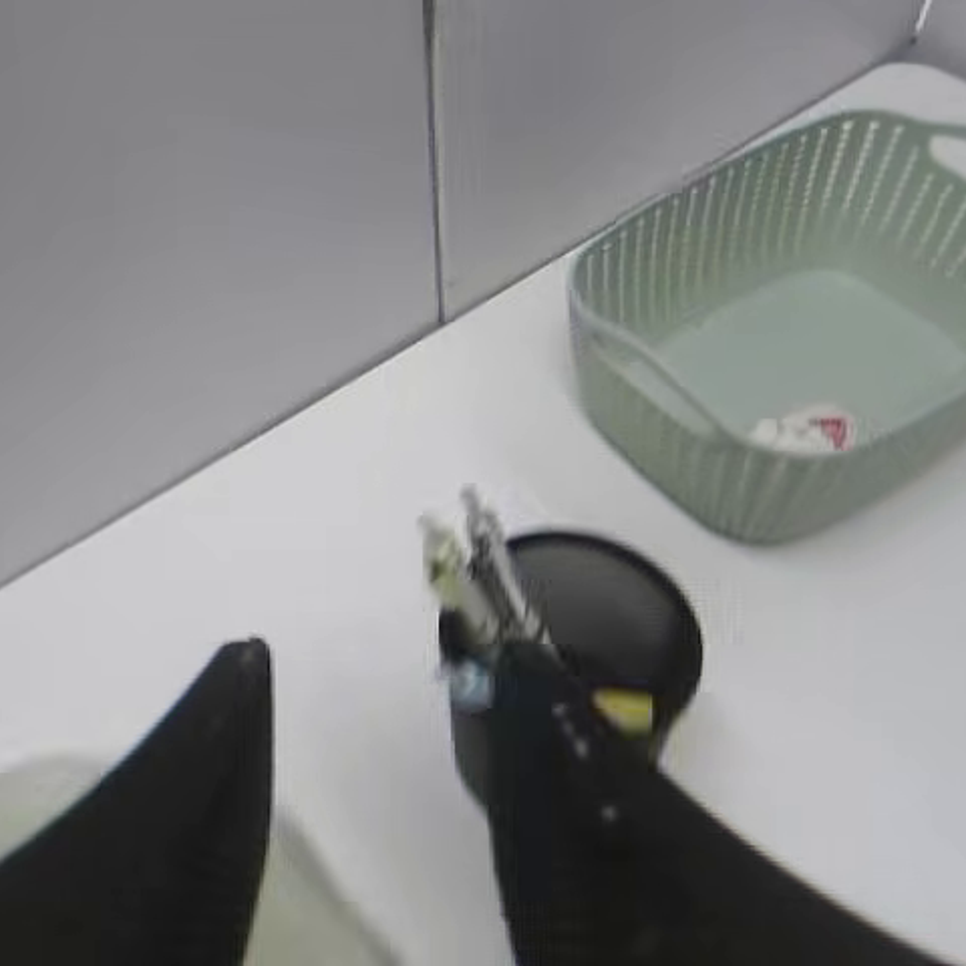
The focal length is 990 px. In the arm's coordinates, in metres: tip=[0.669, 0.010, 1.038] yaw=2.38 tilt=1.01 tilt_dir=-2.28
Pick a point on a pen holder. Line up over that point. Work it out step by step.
Pen holder: pixel (602, 622)
Spot straight below the gripper: below the image
Error right in the image ≈ 0.064 m
Error up in the image ≈ 0.108 m
Image right, in the arm's axes = (cos(yaw), sin(yaw)) = (cos(2.38), sin(2.38)) = (-0.724, 0.690)
Image up, in the arm's axes = (-sin(yaw), cos(yaw)) = (-0.690, -0.724)
Move = error right * image right + error up * image up = 0.064 * (-0.724, 0.690) + 0.108 * (-0.690, -0.724) = (-0.121, -0.034) m
Goal = tip + move = (0.669, 0.010) + (-0.121, -0.034) = (0.548, -0.024) m
Distance to move = sqrt((-0.121)^2 + (-0.034)^2) = 0.126 m
Lined up to begin with (within 0.02 m)? 0.126 >= 0.02, so no
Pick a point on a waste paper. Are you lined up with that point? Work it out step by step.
Waste paper: pixel (801, 427)
Spot straight below the gripper: below the image
Error right in the image ≈ 0.173 m
Error up in the image ≈ 0.229 m
Image right, in the arm's axes = (cos(yaw), sin(yaw)) = (cos(2.38), sin(2.38)) = (-0.724, 0.690)
Image up, in the arm's axes = (-sin(yaw), cos(yaw)) = (-0.690, -0.724)
Move = error right * image right + error up * image up = 0.173 * (-0.724, 0.690) + 0.229 * (-0.690, -0.724) = (-0.283, -0.046) m
Goal = tip + move = (0.669, 0.010) + (-0.283, -0.046) = (0.386, -0.036) m
Distance to move = sqrt((-0.283)^2 + (-0.046)^2) = 0.287 m
Lined up (within 0.02 m)? 0.287 >= 0.02, so no
